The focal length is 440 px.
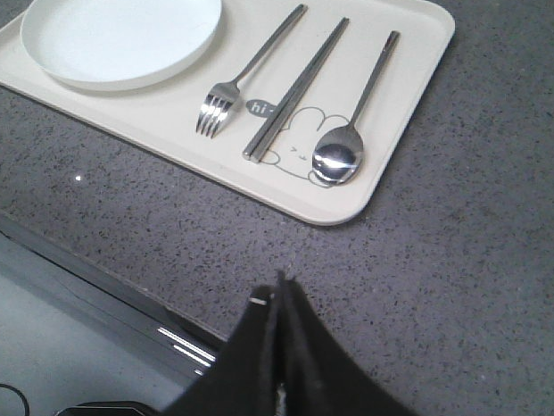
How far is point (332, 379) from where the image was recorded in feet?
0.24

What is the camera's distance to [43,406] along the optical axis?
3.220ft

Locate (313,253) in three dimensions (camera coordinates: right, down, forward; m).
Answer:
(0.025, 0.031, 0.298)

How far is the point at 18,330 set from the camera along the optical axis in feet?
3.50

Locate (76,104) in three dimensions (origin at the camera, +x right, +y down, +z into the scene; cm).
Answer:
(-17.0, -8.8, 37.1)

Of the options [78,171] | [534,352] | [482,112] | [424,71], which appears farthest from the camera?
[424,71]

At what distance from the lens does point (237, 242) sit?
0.30 m

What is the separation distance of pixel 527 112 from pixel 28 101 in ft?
1.36

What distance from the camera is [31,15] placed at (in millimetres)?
410

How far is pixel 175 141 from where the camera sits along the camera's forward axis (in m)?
0.35

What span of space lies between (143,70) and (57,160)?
0.11 meters

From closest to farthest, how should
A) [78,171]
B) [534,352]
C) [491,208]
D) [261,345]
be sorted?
[261,345], [534,352], [491,208], [78,171]

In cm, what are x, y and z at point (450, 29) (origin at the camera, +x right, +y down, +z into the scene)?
(15.6, -16.1, 39.8)

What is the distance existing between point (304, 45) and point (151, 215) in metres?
0.21

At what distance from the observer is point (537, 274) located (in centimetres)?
28.8

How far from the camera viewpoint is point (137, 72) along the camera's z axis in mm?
384

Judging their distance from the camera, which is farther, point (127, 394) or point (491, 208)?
point (127, 394)

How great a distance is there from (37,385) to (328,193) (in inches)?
38.79

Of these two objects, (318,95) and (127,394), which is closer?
(318,95)

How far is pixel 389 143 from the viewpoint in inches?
13.48

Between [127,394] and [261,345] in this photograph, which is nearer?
[261,345]

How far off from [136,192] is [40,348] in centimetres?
91.6

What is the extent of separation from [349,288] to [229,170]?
0.12 metres
